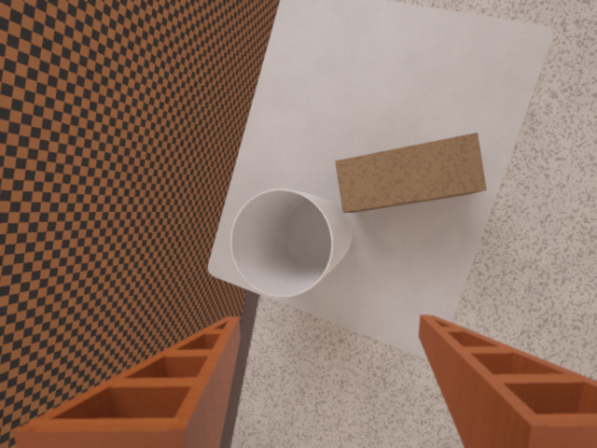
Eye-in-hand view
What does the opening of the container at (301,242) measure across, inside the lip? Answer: About 9.5cm.
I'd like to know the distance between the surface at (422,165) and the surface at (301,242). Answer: About 18.8cm.
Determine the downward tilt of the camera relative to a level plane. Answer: About 74°.
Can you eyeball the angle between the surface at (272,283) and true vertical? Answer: About 1°.
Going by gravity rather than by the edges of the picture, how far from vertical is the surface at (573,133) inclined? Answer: About 90°.
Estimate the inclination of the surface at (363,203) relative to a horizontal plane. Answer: About 0°.
